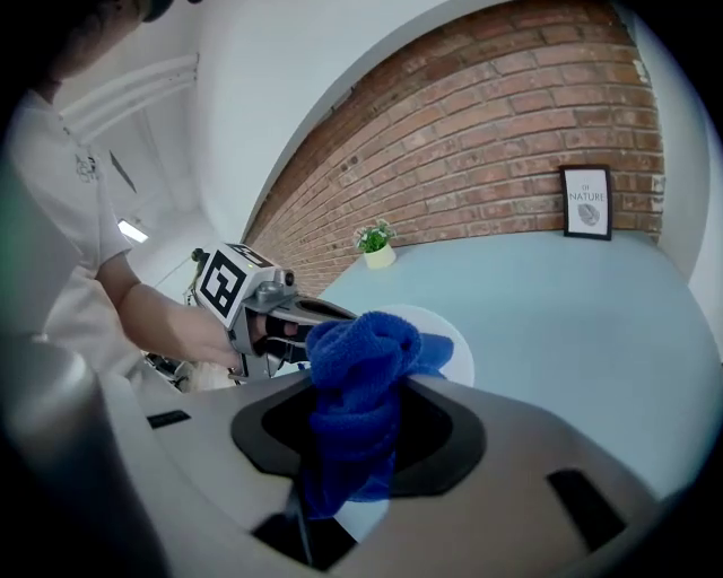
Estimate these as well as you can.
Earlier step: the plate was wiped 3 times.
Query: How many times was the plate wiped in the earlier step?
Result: 3 times
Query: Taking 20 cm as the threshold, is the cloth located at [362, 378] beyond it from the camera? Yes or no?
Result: no
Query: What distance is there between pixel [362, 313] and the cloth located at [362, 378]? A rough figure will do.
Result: 44 cm
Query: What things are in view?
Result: Cloth, plate, potted plant, framed print, grippers, table, person's arm
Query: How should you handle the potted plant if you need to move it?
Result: Grip it gently by the pot, keep it upright and avoid crushing the leaves.
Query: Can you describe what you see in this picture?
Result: A blue cloth is held in front of a white plate on a pale blue table, with a person operating another gripper nearby and a brick wall behind.
